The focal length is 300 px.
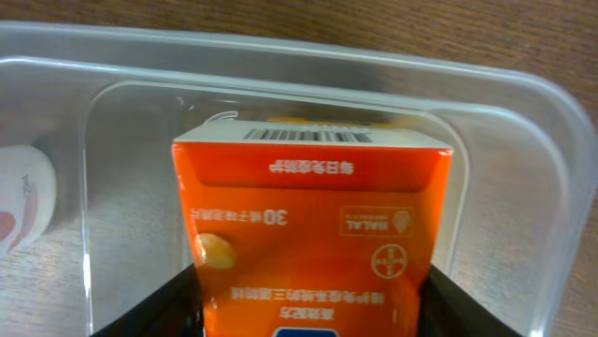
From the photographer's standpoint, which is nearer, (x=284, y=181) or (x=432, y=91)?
(x=284, y=181)

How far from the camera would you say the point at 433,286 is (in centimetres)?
7.7

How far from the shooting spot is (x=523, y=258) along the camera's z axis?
0.528 feet

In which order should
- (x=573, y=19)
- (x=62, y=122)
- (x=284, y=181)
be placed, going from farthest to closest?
(x=62, y=122) > (x=573, y=19) > (x=284, y=181)

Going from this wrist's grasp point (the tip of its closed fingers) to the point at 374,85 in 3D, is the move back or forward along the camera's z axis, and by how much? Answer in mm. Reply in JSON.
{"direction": "forward", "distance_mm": 53}

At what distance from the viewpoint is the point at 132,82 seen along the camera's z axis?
0.519 feet

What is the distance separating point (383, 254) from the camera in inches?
2.94

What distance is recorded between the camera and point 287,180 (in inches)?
2.86

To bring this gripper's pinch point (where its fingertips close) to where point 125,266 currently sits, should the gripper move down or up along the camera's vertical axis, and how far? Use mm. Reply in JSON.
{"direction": "down", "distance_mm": 25}

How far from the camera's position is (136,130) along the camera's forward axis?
0.163 metres

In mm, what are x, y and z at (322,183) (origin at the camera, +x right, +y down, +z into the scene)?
(6, 4, 72)

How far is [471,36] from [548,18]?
33 millimetres

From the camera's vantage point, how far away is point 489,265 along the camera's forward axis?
164 millimetres

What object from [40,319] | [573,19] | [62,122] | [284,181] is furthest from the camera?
[40,319]

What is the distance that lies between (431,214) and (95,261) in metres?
0.196

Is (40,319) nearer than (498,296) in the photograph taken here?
No

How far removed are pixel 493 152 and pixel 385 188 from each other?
11.1cm

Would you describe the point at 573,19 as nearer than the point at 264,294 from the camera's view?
No

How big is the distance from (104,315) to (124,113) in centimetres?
13.0

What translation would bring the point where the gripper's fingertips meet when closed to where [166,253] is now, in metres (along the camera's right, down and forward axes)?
(-0.076, 0.016, 0.083)

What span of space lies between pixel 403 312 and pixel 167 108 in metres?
0.143

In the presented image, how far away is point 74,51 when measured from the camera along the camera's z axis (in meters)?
0.158

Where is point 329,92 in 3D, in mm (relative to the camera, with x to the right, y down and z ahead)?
(16, -37, 150)

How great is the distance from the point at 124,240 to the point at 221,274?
13.2 centimetres

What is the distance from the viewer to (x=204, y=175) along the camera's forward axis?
7.4cm

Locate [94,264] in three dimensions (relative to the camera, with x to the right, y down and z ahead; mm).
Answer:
(-123, 59, 184)

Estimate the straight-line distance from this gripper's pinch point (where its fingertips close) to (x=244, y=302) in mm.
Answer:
21
